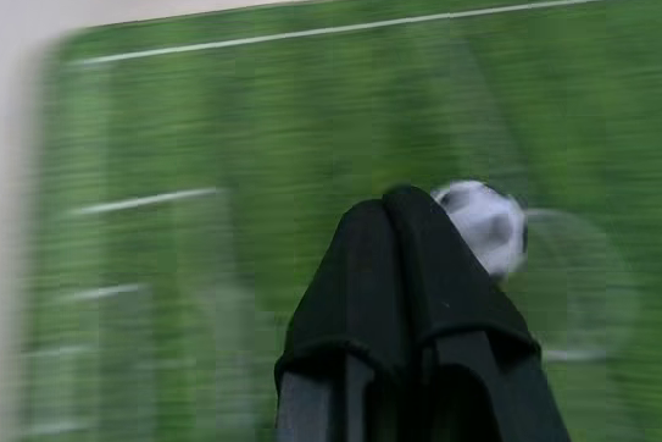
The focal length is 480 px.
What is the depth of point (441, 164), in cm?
13.3
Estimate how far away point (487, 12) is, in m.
0.161
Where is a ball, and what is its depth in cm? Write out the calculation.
Position in the image: (489, 220)
Edges: (462, 181), (521, 263)
Size in pixels = sqrt((521 - 462)^2 + (263 - 181)^2) = 101 px
Actual size: about 2.6 cm
Depth = focal length * actual size / size in pixels = 480 * 2.6 / 101 = 12.4 cm
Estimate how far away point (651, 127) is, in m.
0.140
